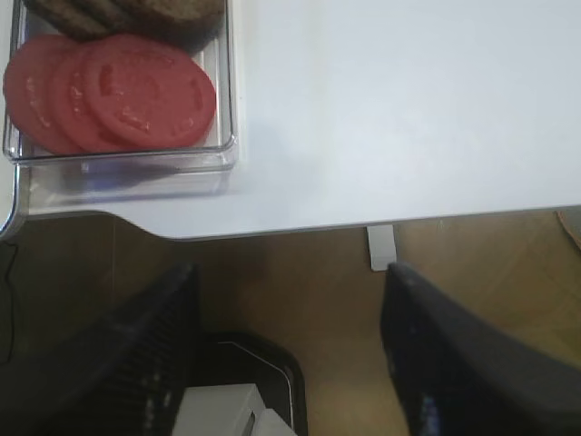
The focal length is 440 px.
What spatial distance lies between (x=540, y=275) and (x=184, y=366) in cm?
117.7

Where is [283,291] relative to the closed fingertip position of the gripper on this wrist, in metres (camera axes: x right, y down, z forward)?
(-0.023, 0.189, 0.969)

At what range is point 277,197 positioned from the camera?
0.967ft

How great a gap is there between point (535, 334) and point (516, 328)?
0.046 meters

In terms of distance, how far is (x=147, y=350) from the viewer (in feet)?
0.281

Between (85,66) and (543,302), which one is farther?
(543,302)

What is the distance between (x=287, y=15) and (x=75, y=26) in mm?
140

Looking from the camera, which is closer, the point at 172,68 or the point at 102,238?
the point at 172,68

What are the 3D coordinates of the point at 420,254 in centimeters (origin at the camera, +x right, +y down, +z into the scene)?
(31.9, 12.6, 110.9)

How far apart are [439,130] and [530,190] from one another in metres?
0.070

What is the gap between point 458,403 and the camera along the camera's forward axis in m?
0.074

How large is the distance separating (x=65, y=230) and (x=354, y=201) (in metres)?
1.016

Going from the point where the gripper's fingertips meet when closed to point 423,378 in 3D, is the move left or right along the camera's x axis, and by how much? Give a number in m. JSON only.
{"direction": "right", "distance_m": 0.028}

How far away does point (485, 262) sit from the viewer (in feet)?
3.617

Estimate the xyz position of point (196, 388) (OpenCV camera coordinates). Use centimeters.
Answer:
(-20.4, 38.9, 94.3)

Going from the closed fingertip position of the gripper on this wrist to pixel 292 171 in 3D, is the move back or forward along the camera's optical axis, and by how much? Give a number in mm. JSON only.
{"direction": "forward", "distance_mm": 176}

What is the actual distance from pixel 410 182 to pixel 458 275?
0.888m

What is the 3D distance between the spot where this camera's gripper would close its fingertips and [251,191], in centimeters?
17.9

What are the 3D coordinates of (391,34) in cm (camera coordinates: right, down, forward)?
(7.0, -12.0, 31.6)

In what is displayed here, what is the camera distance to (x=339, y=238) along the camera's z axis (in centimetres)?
111.6

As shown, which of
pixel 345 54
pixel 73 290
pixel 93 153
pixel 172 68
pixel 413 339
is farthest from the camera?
pixel 73 290

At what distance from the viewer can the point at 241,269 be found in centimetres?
110.3

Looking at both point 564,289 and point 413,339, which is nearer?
point 413,339

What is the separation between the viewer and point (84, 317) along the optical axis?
3.497 feet

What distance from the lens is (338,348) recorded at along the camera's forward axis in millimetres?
1065

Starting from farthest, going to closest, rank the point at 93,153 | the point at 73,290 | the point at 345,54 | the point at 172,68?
the point at 73,290, the point at 345,54, the point at 172,68, the point at 93,153

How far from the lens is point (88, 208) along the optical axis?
295 millimetres
